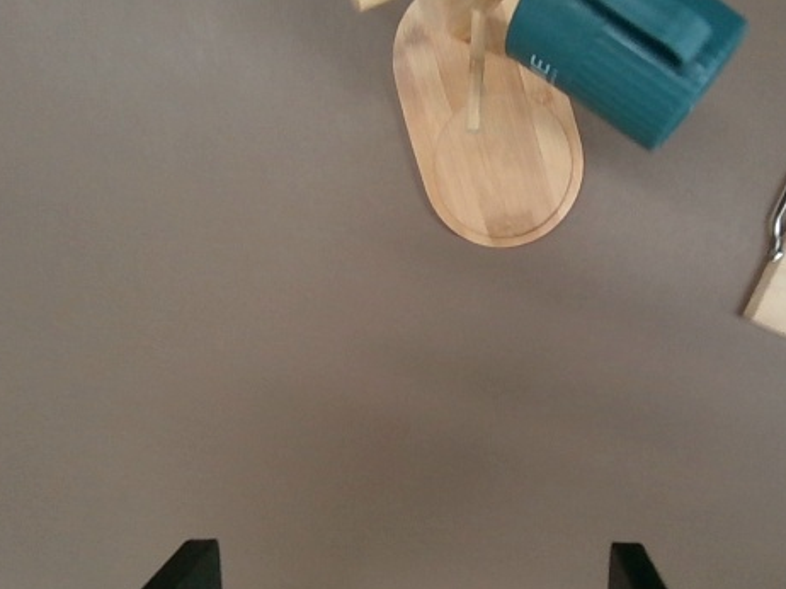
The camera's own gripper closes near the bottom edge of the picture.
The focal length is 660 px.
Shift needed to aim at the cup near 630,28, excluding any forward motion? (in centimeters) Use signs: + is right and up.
+9.4, +19.5
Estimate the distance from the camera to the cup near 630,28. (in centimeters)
31.8
